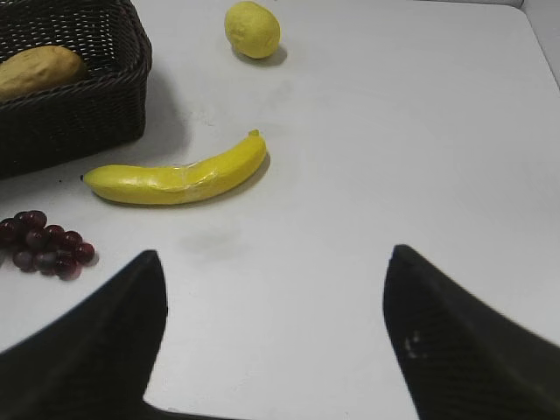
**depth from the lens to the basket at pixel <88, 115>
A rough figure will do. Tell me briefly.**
Depth: 43cm.

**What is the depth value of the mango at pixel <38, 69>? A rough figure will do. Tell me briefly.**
Close to 46cm.

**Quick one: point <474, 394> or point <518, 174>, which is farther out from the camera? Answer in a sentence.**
The more distant is point <518, 174>.

